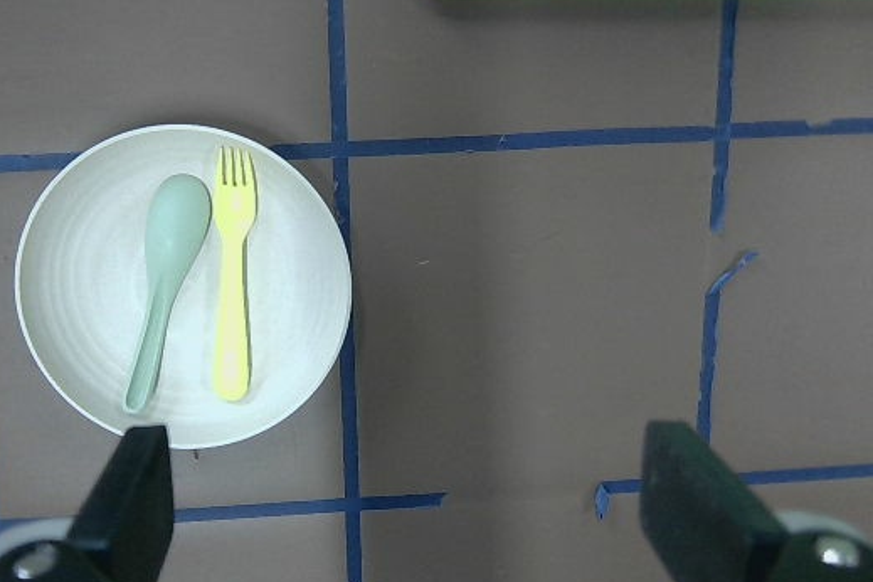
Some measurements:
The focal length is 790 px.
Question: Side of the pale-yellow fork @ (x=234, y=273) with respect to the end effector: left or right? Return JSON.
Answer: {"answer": "left"}

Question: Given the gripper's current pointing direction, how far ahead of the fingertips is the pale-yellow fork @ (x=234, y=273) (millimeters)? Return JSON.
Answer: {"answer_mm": 318}

